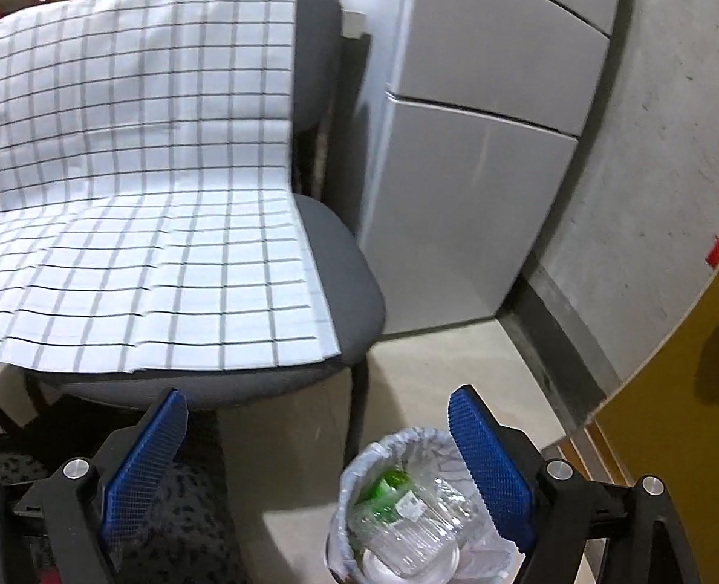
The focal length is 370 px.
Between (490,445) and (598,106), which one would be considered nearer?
(490,445)

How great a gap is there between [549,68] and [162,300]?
2.491 ft

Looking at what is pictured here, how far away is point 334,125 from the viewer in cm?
71.9

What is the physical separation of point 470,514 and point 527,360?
0.630m

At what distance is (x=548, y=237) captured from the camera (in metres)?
0.969

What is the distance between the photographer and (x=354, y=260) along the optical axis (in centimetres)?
44.5

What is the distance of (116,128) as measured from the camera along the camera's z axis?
1.437 ft

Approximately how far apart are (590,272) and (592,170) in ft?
0.853

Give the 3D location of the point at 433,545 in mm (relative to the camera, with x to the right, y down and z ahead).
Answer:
(120, 372, 453)

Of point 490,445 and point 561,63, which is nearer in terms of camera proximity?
point 490,445

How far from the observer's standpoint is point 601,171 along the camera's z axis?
759 mm

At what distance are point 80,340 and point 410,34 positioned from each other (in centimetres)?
58.5

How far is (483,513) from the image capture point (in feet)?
1.610

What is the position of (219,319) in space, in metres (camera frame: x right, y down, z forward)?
(-0.133, 0.027, 0.339)

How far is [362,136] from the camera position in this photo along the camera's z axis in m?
0.686

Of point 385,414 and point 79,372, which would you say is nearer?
point 79,372

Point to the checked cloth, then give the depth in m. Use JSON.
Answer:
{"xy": [119, 220], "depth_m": 0.434}

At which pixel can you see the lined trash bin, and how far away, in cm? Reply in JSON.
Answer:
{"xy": [418, 522], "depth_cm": 46.6}

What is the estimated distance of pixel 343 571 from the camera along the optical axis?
1.183ft
